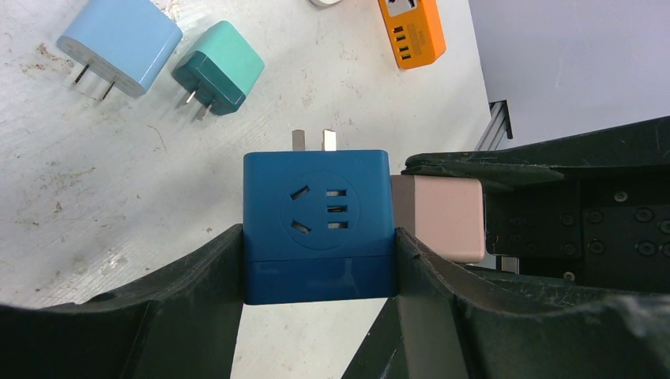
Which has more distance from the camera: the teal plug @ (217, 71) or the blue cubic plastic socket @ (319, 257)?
The teal plug.
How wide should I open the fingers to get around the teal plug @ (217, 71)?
5.6 centimeters.
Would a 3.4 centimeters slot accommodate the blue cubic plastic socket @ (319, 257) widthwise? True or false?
False.
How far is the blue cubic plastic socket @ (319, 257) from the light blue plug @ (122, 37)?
15.0 centimeters.
